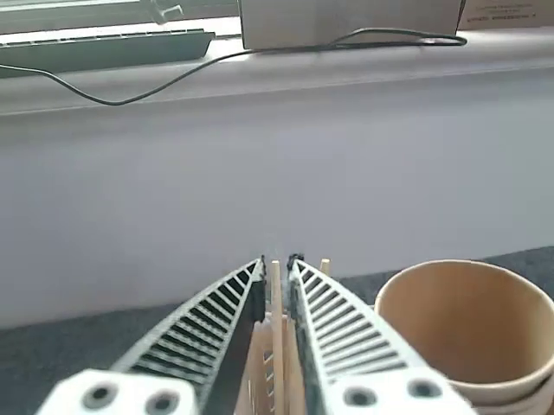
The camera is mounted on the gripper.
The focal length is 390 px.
The camera is separated from the point at column 293, row 56 by 0.325 metres.
Comparing the point at column 280, row 154 and the point at column 375, row 256, the smaller distance from the camera belongs to the point at column 280, row 154.
The scene depth at the point at column 136, row 175 is 0.384 metres.
The point at column 74, row 193 has a depth from the camera of 0.385 metres.
The point at column 280, row 154 lies at a distance from the point at column 119, row 111 of about 0.154 metres.
By my estimate, the point at column 316, row 166 is 0.405 metres from the camera.
Relative to the camera, the point at column 119, row 111 sits at a depth of 0.351 metres.
The distance separating the point at column 136, row 175 and the point at column 293, row 56 is roughly 0.187 metres.
